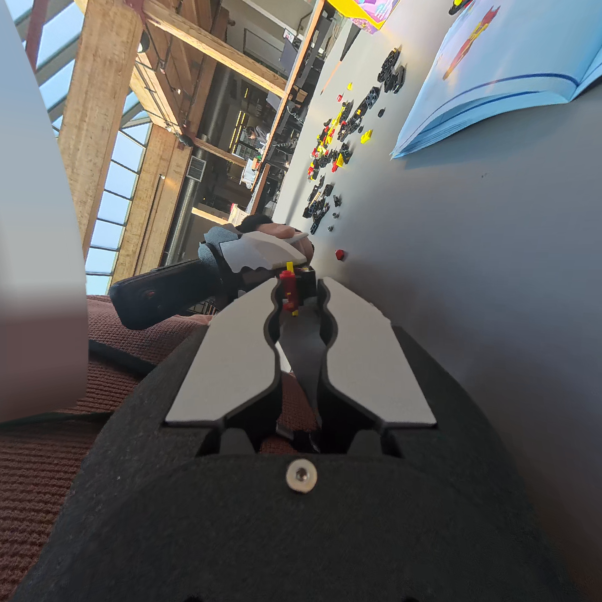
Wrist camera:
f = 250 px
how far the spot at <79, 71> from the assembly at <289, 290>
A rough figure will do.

5.29 m

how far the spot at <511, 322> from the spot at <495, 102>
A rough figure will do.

0.11 m

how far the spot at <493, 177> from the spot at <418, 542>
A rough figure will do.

0.15 m

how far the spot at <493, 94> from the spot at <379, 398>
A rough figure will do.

0.15 m

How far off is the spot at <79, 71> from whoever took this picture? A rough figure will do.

3.34 m

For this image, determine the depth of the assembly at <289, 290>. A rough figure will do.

0.14 m

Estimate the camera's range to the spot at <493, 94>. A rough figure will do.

0.12 m

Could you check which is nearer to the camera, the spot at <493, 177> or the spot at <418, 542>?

the spot at <418, 542>

